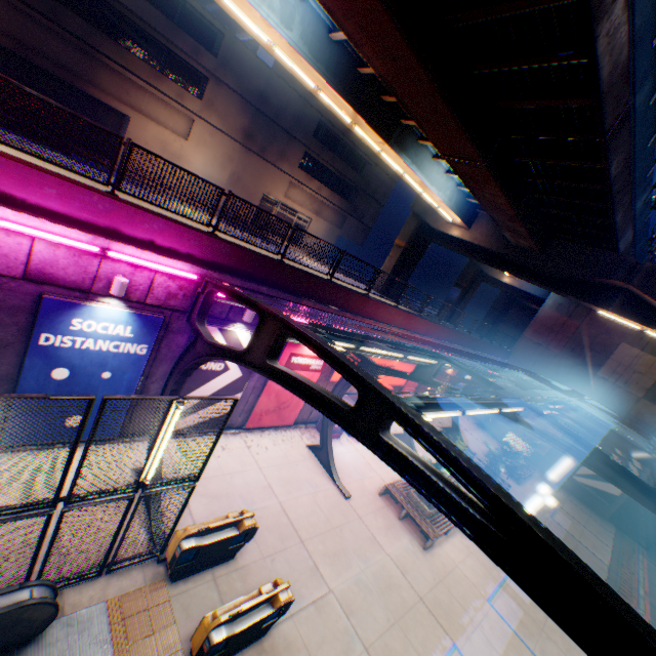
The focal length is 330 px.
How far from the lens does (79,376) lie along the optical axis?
28.2 ft

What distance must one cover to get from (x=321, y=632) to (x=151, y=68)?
30755 mm

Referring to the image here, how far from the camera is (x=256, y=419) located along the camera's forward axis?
13711 millimetres

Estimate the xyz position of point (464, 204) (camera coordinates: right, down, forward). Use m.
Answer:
(9.51, -8.58, 22.80)

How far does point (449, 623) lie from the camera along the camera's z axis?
1026 centimetres

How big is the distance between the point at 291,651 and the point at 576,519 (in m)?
23.4

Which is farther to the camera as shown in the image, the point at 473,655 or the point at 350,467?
the point at 350,467

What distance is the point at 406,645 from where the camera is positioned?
355 inches

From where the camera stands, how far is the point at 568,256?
20109 mm

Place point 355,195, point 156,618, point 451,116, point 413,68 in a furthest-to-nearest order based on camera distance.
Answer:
point 355,195, point 451,116, point 413,68, point 156,618

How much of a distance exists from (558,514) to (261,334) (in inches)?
987

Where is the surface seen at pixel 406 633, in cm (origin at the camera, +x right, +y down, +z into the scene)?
(222, 867, 930)

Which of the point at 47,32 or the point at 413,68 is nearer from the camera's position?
the point at 413,68

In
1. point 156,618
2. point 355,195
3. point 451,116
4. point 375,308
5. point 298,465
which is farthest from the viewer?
point 355,195

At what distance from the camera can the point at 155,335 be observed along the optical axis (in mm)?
9266

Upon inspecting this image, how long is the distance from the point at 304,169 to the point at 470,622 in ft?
112

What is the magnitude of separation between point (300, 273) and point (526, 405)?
8.07m

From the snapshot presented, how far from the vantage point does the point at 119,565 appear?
24.2ft

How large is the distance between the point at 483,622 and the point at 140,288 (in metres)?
14.9

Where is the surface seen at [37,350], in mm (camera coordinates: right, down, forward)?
(-6859, 520, 7742)

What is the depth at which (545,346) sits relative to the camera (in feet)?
94.7

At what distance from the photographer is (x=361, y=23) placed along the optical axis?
8.73 m
